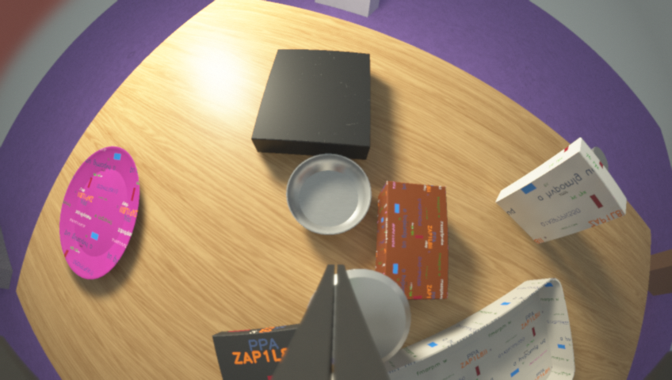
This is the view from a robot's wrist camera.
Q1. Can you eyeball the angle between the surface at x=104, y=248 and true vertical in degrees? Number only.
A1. 88

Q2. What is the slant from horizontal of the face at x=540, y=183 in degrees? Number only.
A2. 90

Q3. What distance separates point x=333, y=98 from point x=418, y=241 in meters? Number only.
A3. 0.179

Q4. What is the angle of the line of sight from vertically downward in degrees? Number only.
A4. 20

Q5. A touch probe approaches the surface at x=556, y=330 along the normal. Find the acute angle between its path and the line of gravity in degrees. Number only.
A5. 90

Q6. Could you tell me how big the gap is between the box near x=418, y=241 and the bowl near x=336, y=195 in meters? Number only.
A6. 0.011

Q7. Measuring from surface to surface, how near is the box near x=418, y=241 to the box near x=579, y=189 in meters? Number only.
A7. 0.093

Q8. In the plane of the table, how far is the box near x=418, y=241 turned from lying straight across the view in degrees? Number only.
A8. 86

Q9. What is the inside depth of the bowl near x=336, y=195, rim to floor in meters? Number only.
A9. 0.017

